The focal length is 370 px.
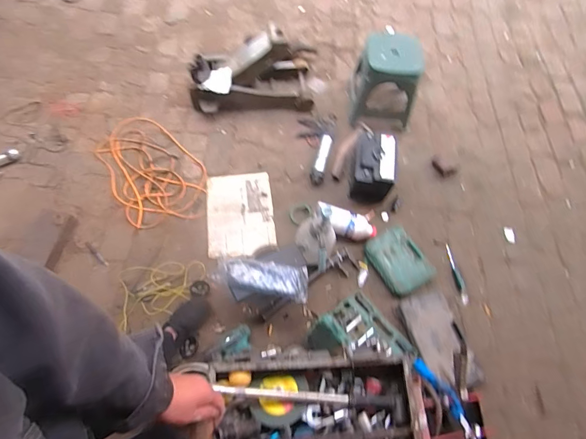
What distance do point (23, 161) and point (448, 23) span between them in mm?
2226

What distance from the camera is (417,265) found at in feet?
4.558

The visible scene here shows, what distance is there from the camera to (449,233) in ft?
4.968

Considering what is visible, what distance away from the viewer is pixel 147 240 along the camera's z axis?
1.460 meters

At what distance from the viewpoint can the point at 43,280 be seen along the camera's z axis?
0.348m

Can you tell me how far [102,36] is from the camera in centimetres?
183.7

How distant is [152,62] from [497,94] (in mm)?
1708

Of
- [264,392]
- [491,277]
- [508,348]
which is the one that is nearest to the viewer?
[264,392]

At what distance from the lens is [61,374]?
0.353m

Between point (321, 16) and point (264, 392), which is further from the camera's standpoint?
point (321, 16)

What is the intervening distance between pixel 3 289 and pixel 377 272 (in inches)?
50.01

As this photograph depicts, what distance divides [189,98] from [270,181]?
0.575 m

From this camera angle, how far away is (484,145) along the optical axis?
1685 mm

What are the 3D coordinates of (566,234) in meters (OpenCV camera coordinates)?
(1.113, 0.060, 1.507)

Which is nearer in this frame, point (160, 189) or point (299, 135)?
point (160, 189)

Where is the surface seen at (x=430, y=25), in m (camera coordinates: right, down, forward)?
(0.776, -1.092, 2.080)

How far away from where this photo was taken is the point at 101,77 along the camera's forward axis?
181.0cm

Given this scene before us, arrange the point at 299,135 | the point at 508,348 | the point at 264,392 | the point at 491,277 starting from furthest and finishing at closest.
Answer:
1. the point at 299,135
2. the point at 491,277
3. the point at 508,348
4. the point at 264,392

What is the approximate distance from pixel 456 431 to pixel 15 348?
0.653m

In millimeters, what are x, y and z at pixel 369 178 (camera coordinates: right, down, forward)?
(297, -161, 1434)

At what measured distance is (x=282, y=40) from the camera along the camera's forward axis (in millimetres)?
1523

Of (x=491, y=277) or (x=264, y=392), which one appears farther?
(x=491, y=277)

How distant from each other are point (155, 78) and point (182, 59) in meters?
0.177
